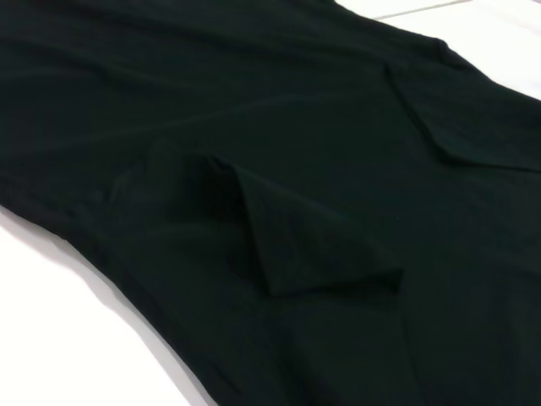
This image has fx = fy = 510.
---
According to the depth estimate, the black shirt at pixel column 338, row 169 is 15.4 inches from the camera.
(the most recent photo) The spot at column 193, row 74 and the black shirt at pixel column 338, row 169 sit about 6.7 inches from each other.
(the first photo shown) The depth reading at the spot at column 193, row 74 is 18.4 inches.
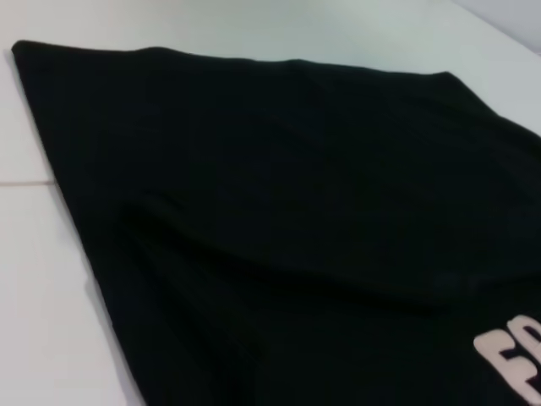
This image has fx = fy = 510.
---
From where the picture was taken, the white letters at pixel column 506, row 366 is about 11.6 inches away.
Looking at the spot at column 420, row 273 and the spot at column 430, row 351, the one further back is the spot at column 420, row 273.
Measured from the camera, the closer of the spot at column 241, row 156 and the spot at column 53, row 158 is the spot at column 53, row 158.
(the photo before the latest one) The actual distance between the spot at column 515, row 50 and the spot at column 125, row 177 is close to 21.5 inches.
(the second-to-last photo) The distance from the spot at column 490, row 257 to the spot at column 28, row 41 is 16.3 inches.
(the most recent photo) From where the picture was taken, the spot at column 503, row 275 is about 14.3 inches away.
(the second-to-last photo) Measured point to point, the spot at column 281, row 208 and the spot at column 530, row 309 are 6.4 inches apart.
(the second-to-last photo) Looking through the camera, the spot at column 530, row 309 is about 12.5 inches away.
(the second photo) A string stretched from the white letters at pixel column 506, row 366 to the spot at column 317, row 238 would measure 5.1 inches.
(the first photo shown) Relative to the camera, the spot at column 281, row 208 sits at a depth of 12.7 inches.
